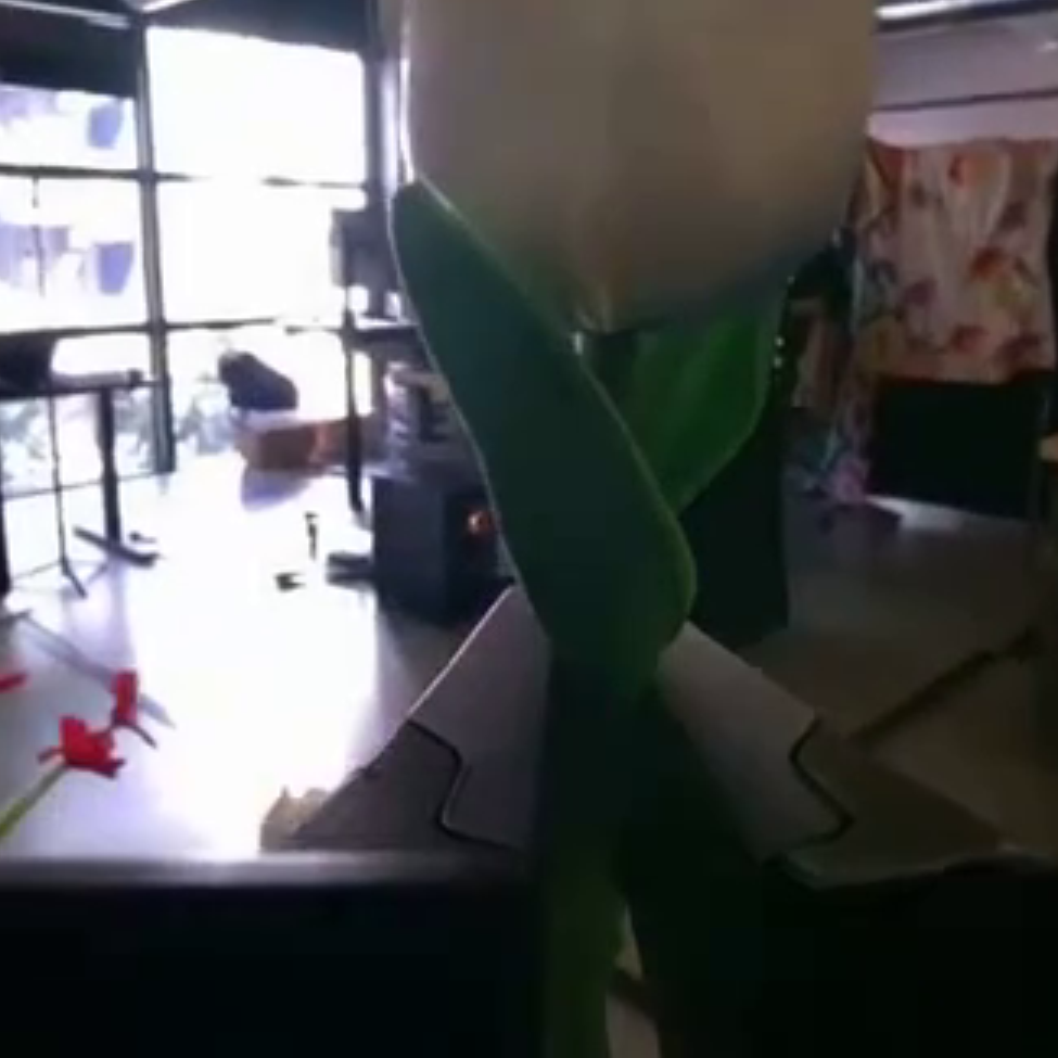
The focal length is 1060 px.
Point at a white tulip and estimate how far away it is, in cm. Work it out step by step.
Pixel: (642, 17)
Endpoints: (408, 109), (867, 109)
Apparent size = 867 − 408 = 459 px
Actual size ≈ 4.0 cm
Distance from the camera = focal length × actual size / apparent size = 1060 × 4.0 / 459 = 9.2 cm
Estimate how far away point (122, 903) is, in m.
0.034
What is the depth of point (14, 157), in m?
4.522
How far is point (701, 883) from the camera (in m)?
0.071
